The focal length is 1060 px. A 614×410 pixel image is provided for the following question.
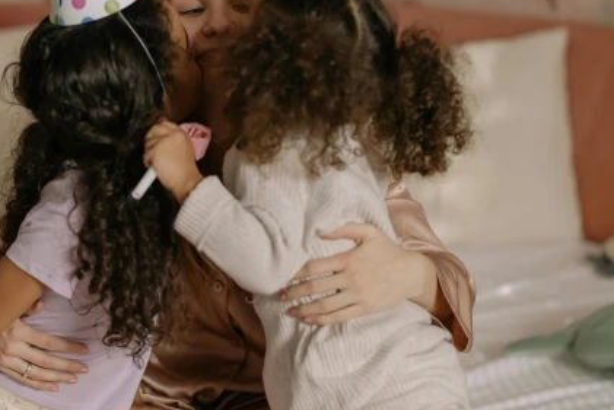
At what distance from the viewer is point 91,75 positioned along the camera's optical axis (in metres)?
1.05

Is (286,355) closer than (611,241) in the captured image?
Yes

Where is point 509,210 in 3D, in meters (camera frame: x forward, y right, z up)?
(2.10, 0.39, -0.01)

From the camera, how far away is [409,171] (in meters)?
1.13

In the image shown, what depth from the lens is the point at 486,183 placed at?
209 cm

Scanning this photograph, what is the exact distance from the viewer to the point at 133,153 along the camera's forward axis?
107 cm

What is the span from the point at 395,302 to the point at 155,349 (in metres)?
0.36

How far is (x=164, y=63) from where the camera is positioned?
1084mm

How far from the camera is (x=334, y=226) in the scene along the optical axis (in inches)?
41.8

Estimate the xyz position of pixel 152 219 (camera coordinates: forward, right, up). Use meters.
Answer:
(1.08, -0.16, -0.02)

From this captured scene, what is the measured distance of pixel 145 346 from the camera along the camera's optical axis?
3.88ft

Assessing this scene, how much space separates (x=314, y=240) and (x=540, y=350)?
2.31 ft

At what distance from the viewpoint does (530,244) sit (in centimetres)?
211

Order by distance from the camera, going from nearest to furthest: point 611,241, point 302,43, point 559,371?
point 302,43
point 559,371
point 611,241

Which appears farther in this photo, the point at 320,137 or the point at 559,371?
the point at 559,371

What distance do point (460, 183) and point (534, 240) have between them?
0.19 meters

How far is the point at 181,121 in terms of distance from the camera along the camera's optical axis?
1233 millimetres

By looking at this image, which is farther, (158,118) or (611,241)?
(611,241)

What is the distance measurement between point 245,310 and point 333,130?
1.10 feet

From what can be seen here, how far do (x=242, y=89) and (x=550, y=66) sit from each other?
131cm

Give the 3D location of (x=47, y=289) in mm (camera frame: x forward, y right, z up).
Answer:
(1204, -300, -98)

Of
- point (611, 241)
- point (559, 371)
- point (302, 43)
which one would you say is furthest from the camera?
point (611, 241)

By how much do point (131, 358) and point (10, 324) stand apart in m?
0.16
